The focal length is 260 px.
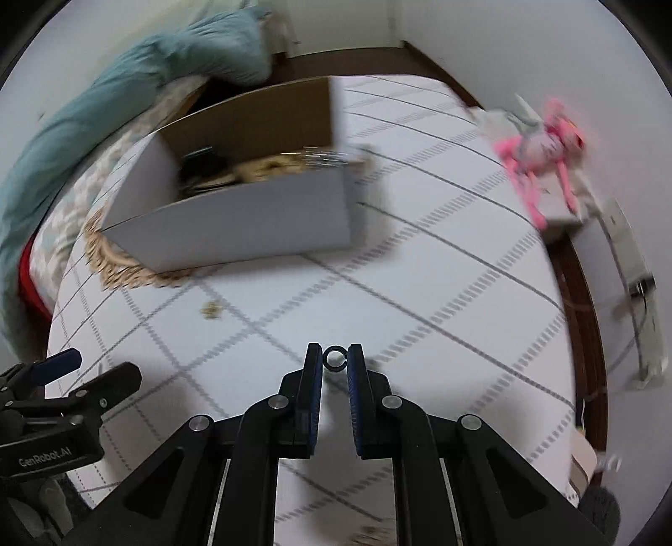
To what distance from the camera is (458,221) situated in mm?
166

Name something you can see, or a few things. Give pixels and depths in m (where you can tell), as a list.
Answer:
- teal blanket (126, 84)
- wall (588, 63)
- small dark ring (335, 359)
- white patterned tablecloth (420, 294): 0.150 m

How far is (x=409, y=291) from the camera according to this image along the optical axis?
0.497 ft

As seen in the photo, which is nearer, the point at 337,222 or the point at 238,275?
the point at 337,222

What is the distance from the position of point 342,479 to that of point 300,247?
0.142 m

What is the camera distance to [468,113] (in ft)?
0.733

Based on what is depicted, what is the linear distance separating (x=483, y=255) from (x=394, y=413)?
13.2 centimetres

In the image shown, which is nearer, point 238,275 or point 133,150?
point 238,275

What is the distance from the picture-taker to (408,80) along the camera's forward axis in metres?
0.266

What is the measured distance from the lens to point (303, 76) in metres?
1.213

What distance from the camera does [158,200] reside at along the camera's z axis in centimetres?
18.3

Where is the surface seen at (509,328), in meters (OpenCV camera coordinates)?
(0.108, 0.026, 0.132)

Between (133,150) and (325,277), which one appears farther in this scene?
(133,150)

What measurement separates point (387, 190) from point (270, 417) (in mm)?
172

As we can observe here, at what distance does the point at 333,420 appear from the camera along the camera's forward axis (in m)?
0.128

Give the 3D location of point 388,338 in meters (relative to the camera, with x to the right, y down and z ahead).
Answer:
(0.031, 0.030, 0.142)

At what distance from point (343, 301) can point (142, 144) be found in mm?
460

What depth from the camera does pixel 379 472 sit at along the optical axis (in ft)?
0.370
